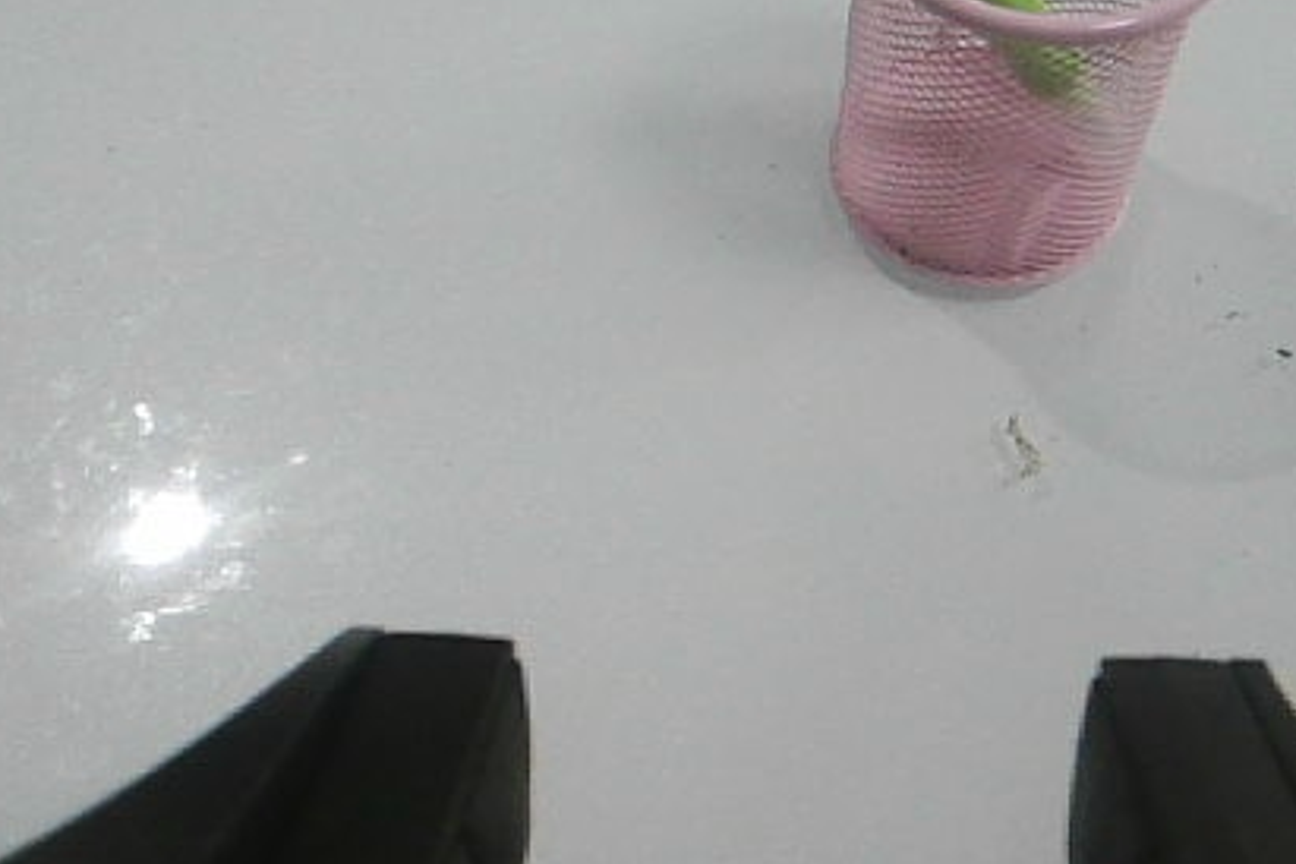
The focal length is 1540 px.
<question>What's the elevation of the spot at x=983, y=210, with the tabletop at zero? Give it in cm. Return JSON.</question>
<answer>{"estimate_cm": 3.1}</answer>
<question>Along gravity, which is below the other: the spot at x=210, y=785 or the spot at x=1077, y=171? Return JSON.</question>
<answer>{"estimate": "spot at x=1077, y=171"}</answer>
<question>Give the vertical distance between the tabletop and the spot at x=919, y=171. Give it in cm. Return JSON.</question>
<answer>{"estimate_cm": 3.8}</answer>
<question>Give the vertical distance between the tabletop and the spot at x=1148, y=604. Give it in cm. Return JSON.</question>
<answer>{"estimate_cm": 0.0}</answer>
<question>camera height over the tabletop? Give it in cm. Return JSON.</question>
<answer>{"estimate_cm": 32.8}</answer>
